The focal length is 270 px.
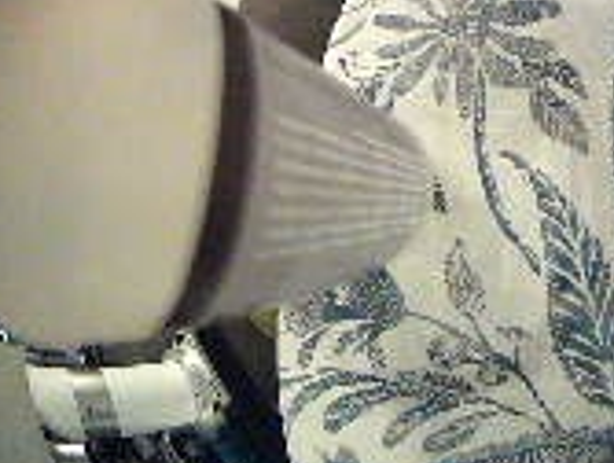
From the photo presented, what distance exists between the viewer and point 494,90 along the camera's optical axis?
0.10 metres

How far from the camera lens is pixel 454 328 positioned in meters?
0.12

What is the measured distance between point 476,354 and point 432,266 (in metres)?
0.04

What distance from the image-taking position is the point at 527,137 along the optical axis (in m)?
0.09

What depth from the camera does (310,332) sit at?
0.17 metres

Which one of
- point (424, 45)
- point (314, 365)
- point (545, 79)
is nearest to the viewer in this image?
point (545, 79)

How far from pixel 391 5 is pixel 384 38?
0.079 feet

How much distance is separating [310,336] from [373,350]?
0.04m

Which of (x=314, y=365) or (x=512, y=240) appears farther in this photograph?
(x=314, y=365)

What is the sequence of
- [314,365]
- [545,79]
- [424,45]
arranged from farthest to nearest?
[314,365] > [424,45] > [545,79]

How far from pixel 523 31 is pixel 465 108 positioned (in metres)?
0.05

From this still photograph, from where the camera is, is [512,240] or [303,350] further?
[303,350]

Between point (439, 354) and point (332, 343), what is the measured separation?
58 millimetres

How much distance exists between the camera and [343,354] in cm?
15.5

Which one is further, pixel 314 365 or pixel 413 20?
pixel 314 365

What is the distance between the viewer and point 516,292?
0.10 m

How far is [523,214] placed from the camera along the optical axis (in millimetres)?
96

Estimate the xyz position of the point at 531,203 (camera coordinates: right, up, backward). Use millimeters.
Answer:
(90, 4, -94)

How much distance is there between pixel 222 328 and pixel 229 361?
60 mm

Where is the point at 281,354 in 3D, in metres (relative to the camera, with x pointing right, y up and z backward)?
(-0.016, -0.082, -0.184)

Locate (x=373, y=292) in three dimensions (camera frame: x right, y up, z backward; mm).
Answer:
(33, -32, -143)

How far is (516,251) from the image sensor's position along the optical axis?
0.10m

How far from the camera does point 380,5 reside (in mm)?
127
